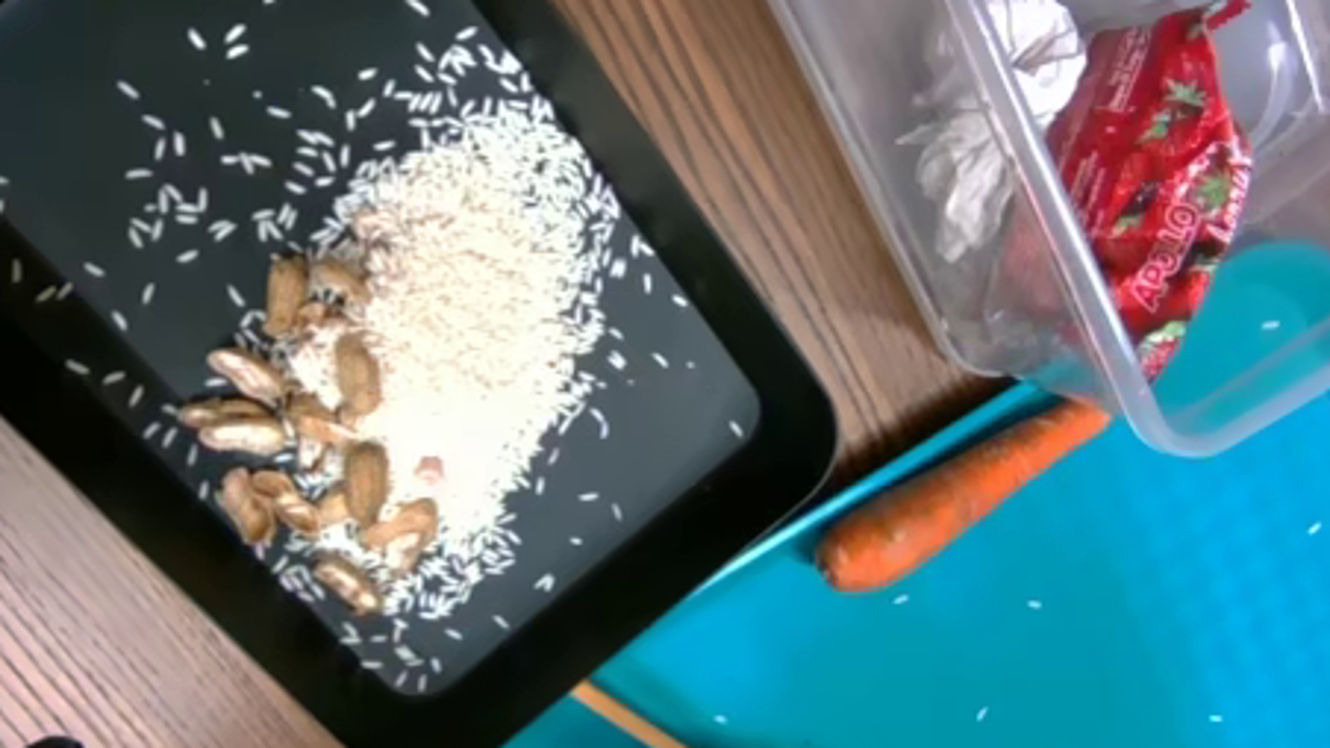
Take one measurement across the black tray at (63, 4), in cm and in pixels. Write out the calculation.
Physical size ≈ 19.7 cm
Opposite edges: (76, 485), (551, 10)
Size in the image = √((551 - 76)² + (485 - 10)²) = 672 px
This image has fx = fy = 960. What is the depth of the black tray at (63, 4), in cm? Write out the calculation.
Depth = focal length · physical size / size in the image = 960 · 19.7 / 672 = 28.1 cm
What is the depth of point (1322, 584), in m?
0.395
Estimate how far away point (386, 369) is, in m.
0.298
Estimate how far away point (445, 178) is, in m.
0.296
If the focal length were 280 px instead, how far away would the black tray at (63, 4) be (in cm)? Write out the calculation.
Depth = focal length · physical size / size in the image = 280 · 19.7 / 672 = 8.2 cm
